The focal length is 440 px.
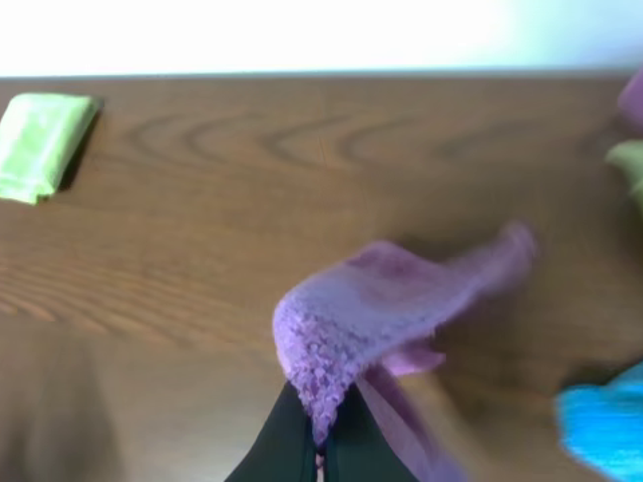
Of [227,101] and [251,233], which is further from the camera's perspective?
[227,101]

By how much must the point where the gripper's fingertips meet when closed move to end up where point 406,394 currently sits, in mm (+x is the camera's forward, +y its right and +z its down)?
(286, 76, 99)

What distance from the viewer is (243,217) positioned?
1.584 ft

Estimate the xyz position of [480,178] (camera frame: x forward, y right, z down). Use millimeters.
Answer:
(436, 158, -62)

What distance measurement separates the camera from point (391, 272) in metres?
0.41

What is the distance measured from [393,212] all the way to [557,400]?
8.59 inches

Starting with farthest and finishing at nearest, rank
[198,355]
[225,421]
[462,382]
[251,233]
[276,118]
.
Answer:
[276,118]
[251,233]
[198,355]
[225,421]
[462,382]

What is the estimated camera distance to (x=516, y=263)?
0.40m

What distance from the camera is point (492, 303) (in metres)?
0.39

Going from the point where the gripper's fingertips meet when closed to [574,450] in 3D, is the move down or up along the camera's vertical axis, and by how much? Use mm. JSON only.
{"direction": "down", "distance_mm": 115}

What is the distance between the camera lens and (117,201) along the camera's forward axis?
53.4 centimetres

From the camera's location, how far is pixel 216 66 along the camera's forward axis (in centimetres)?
59.8

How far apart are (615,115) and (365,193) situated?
25.5 centimetres

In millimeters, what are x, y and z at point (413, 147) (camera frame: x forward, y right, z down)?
(465, 98, -99)

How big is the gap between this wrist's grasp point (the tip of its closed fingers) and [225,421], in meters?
0.35

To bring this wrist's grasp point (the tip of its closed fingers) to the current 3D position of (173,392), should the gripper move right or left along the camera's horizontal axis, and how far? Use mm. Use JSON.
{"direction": "left", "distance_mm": 145}

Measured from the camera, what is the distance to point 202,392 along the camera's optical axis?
422 mm

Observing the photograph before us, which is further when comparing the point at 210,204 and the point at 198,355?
the point at 210,204

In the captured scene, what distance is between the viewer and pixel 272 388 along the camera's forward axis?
409 mm

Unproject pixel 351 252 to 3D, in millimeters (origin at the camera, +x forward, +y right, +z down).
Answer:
(438, 30, 11)

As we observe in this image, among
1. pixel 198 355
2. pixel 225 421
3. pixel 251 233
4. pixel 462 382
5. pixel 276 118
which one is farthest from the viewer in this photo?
pixel 276 118

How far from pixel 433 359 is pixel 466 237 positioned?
0.12 metres

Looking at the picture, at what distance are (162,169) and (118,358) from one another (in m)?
0.23

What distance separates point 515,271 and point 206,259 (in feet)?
1.02

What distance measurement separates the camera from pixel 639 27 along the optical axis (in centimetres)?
41.1

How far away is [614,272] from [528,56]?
0.25 m

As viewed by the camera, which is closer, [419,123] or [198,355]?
[198,355]
